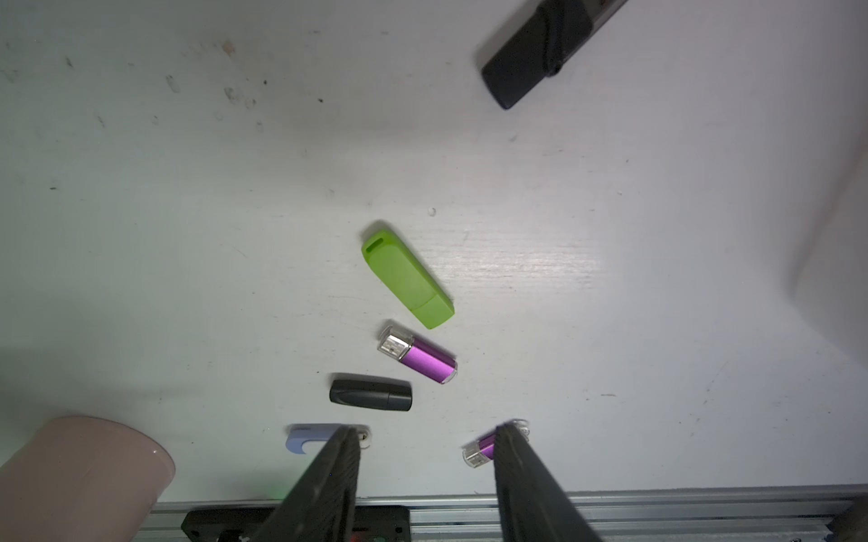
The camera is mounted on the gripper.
- How far is the purple drive at pixel (402, 347) from me, looking through this camera?
- 0.174 m
- Which side of the fingers is the purple drive at pixel (402, 347) on, and how far over?
- left by 0.016 m
- How far apart are the jaw tips and the lime-green usb flash drive at pixel (390, 258)?
- 0.077 m
